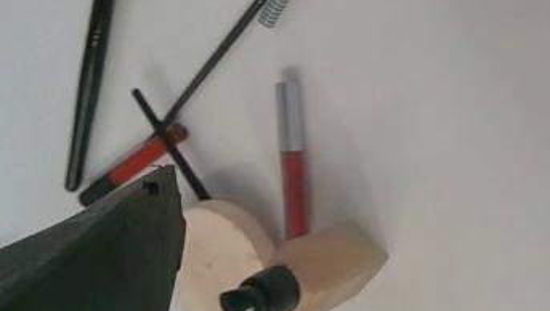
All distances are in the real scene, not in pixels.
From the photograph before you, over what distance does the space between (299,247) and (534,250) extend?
0.379 feet

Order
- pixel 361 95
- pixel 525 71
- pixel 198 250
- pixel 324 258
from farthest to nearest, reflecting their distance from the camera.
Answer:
pixel 198 250
pixel 361 95
pixel 324 258
pixel 525 71

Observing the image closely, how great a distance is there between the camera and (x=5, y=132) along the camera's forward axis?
0.57 metres

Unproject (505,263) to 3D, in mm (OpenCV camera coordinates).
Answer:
(115, 54, 337)

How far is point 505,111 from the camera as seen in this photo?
0.33 m

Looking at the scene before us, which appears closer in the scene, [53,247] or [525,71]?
[53,247]

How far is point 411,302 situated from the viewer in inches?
14.63

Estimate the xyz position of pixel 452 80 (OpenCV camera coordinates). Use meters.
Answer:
(0.091, -0.038, 0.342)

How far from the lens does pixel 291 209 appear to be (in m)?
0.40

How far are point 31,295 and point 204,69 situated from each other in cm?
35.6

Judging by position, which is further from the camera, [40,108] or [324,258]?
[40,108]

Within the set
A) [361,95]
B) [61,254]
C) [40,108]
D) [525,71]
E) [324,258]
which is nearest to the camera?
[61,254]

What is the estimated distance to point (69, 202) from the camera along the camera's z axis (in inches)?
20.98

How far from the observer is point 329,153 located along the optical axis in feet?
1.29

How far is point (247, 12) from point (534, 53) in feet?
0.57

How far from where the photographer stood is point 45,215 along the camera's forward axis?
553mm

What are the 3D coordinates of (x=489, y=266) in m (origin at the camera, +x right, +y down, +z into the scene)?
(0.109, 0.056, 0.342)

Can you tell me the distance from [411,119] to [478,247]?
75 mm

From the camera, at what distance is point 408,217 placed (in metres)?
0.37

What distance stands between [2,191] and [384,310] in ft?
1.11

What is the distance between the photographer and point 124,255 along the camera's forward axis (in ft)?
0.39

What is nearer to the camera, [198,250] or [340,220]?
[340,220]

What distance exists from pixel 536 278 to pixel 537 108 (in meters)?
0.08
